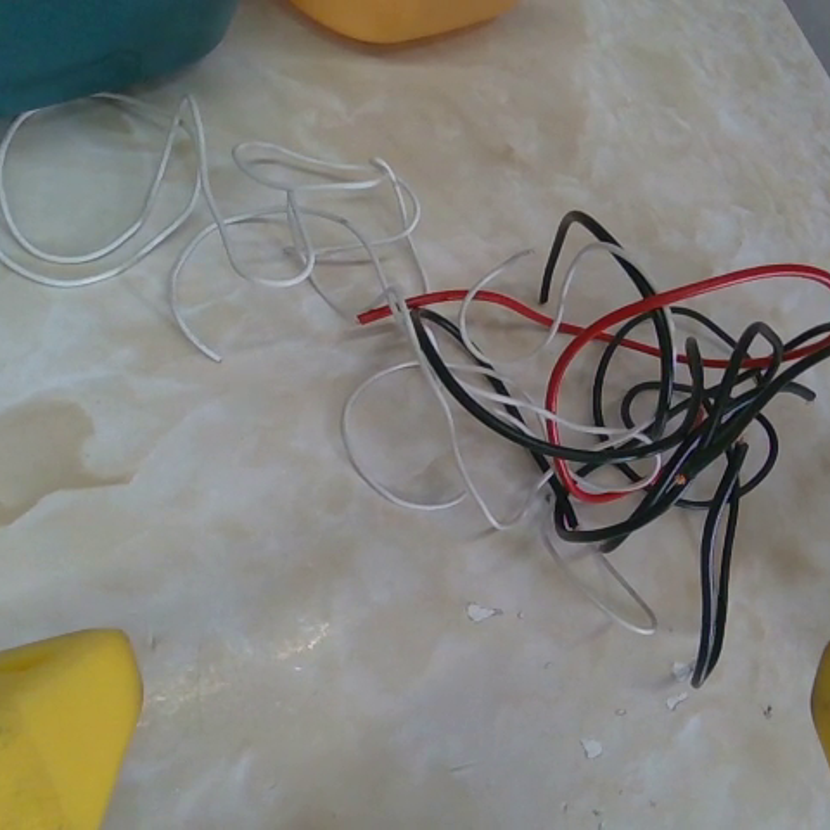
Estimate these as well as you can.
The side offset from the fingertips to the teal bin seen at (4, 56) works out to 11.1 cm to the left.
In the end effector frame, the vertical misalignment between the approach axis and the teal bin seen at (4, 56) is 8.0 cm up.
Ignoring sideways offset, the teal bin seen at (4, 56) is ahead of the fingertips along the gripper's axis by 11.0 cm.
